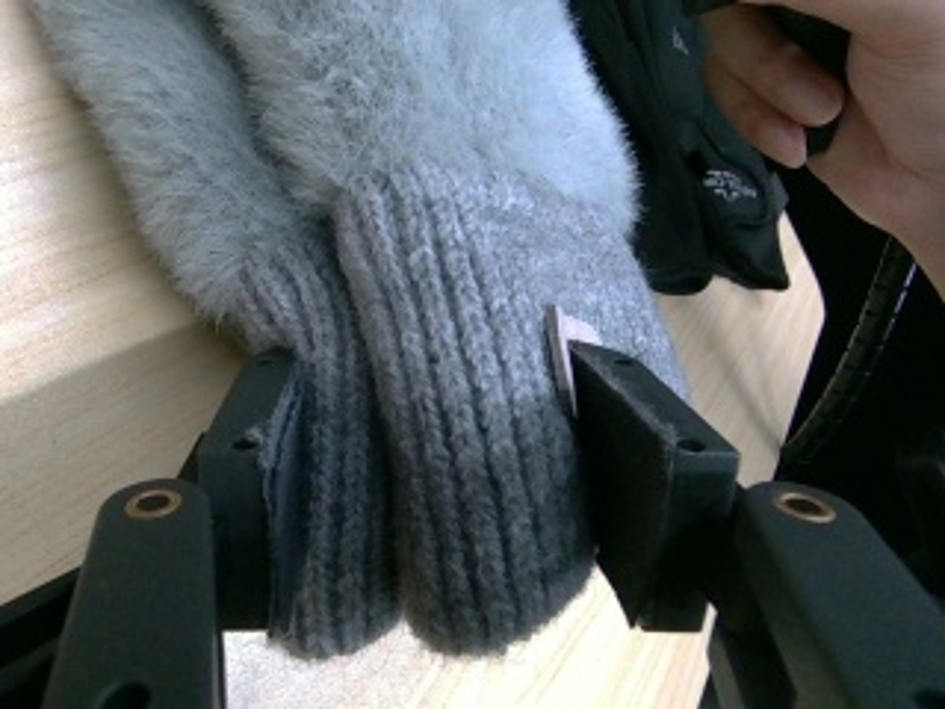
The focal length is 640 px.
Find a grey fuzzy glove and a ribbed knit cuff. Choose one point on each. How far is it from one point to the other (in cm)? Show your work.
Grey fuzzy glove: pixel (240, 243), depth ≈ 9.4 cm
Ribbed knit cuff: pixel (465, 249), depth ≈ 8.6 cm
Gap across the image ≈ 3.2 cm
Depth gap = 9.4 − 8.6 = 0.8 cm
Straight-line distance = √(gap across the image² + depth gap²) = √(3.2² + 0.8²) = 3.3 cm
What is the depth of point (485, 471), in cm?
8.0
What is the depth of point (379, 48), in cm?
9.2
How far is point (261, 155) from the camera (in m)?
0.098
